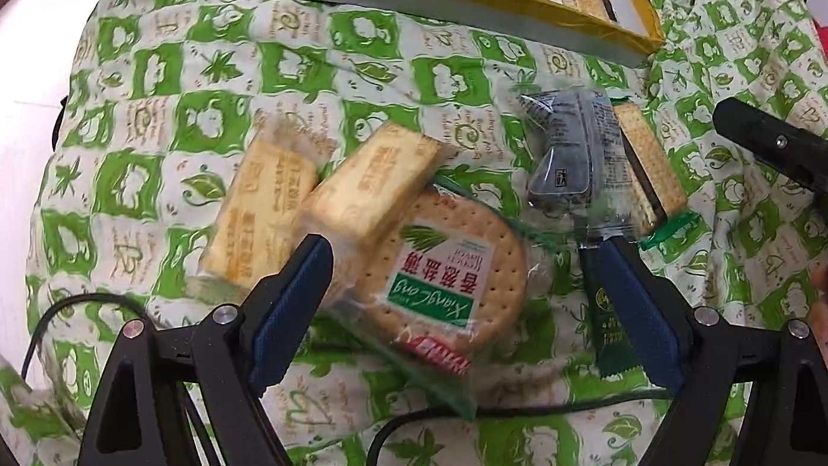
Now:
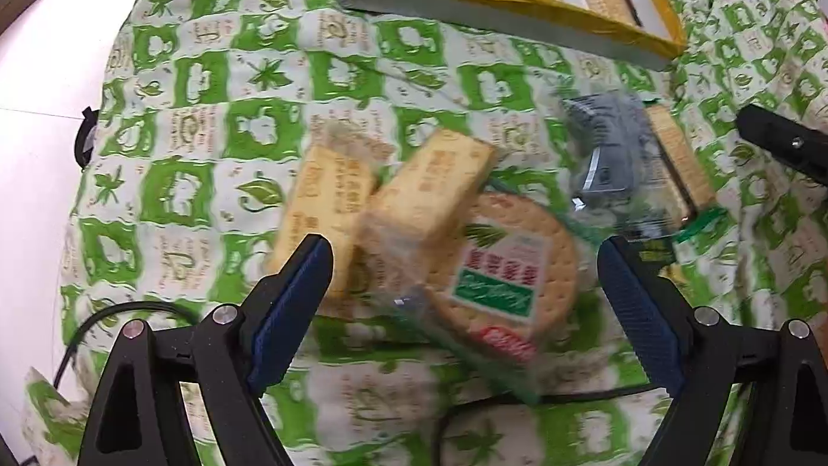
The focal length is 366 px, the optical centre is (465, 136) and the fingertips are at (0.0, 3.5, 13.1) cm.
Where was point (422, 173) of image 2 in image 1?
[362, 171]
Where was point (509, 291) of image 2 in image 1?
[446, 298]
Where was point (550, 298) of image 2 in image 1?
[491, 308]
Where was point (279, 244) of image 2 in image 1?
[216, 240]
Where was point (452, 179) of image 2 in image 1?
[393, 177]
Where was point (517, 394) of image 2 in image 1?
[453, 407]
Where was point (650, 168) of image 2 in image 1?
[614, 170]
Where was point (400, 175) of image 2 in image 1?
[339, 172]
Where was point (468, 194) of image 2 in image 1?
[408, 194]
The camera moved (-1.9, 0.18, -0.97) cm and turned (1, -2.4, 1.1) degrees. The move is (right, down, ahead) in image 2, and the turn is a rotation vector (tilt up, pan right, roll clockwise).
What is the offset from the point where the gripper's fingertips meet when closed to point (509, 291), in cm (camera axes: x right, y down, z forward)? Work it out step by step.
In image 1: (446, 298)
Lens distortion: too large to triangulate
Depth ≈ 14.3 cm
Right of the camera ≈ 1.8 cm
Down from the camera ≈ 6.5 cm
From the fingertips = (right, down, depth) − fingertips = (1.8, 6.5, 14.3) − (0.0, 3.5, 13.1) = (1.8, 3.0, 1.2) cm
Between the fingers? no
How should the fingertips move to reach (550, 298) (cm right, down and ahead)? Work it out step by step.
In image 1: (491, 308)
Lens distortion: too large to triangulate
Depth ≈ 14.4 cm
Right of the camera ≈ 3.6 cm
Down from the camera ≈ 7.0 cm
From the fingertips = (right, down, depth) − fingertips = (3.6, 7.0, 14.4) − (0.0, 3.5, 13.1) = (3.6, 3.5, 1.3) cm
Between the fingers? no
